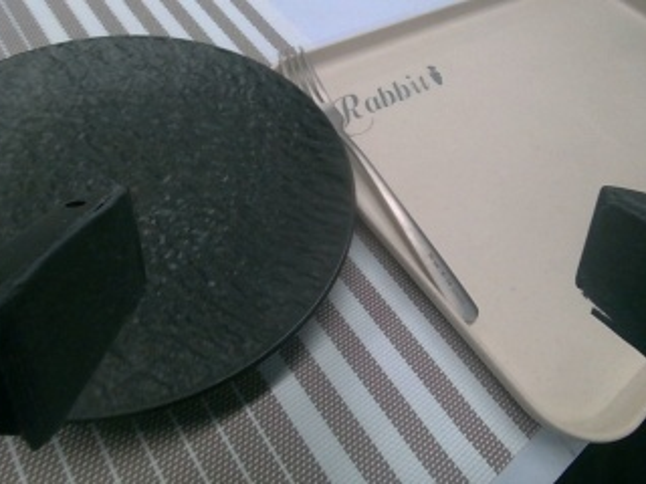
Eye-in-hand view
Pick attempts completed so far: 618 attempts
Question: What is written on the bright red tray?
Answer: The tray is beige rather than red, and it reads "Rabbit".

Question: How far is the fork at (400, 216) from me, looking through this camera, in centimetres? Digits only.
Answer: 22.8

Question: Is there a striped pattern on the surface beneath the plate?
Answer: Yes, the surface beneath the plate has stripes.

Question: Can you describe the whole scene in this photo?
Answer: A dark, textured round plate sits on a striped brown and white mat, next to a beige tray with lettering on it. A metal fork rests along the edge of the tray beside the plate. Two black gripper fingers reach into view from the left and right sides.

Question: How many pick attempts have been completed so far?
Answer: So far, 618 pick attempts have been completed.

